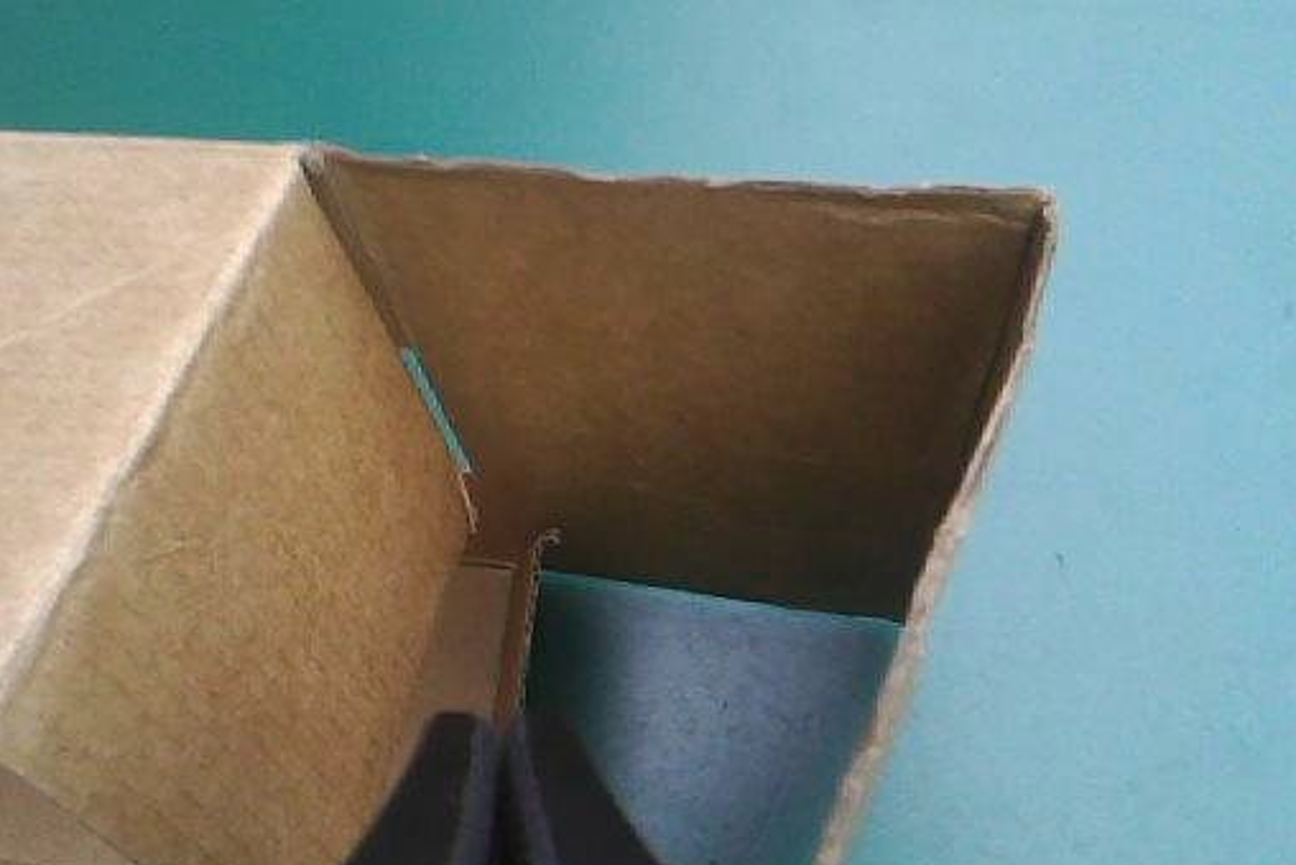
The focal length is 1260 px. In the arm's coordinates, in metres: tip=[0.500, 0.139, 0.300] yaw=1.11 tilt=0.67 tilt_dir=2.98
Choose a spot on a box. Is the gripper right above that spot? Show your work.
Box: pixel (118, 478)
Going straight down, the gripper lands at: (675, 821)
Gap right in the image ≈ -0.050 m
Gap up in the image ≈ 0.039 m
Image right, in the arm's axes = (cos(yaw), sin(yaw)) = (cos(1.11), sin(1.11)) = (0.445, 0.896)
Image up, in the arm's axes = (-sin(yaw), cos(yaw)) = (-0.896, 0.445)
Move = gap right × image right + gap up × image up = -0.050 × (0.445, 0.896) + 0.039 × (-0.896, 0.445) = (-0.057, -0.027) m
New position = tip + move = (0.500, 0.139) + (-0.057, -0.027) = (0.443, 0.112) m
Distance to move = √((-0.057)² + (-0.027)²) = 0.063 m
Lined up (within 0.02 m)? 0.063 ≥ 0.02, so no
